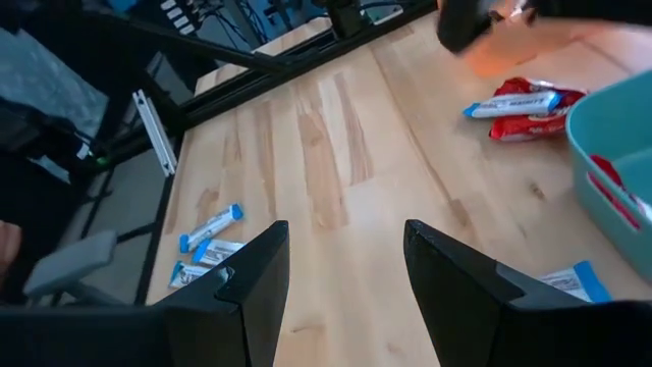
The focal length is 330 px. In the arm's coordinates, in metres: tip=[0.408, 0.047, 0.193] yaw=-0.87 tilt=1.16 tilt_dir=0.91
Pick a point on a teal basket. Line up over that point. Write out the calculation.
Teal basket: pixel (609, 117)
Spot straight below the gripper: below the picture
Gap right in the picture ≈ 0.160 m
Gap up in the picture ≈ 0.141 m
Picture right, in the arm's axes = (cos(yaw), sin(yaw)) = (cos(-0.87), sin(-0.87)) = (0.645, -0.764)
Picture up, in the arm's axes = (-sin(yaw), cos(yaw)) = (0.764, 0.645)
Move = gap right × picture right + gap up × picture up = 0.160 × (0.645, -0.764) + 0.141 × (0.764, 0.645) = (0.211, -0.031) m
New position = tip + move = (0.408, 0.047) + (0.211, -0.031) = (0.619, 0.016) m
Length of the move = √(0.211² + (-0.031)²) = 0.213 m
Lined up already (within 0.02 m)? 0.213 ≥ 0.02, so no
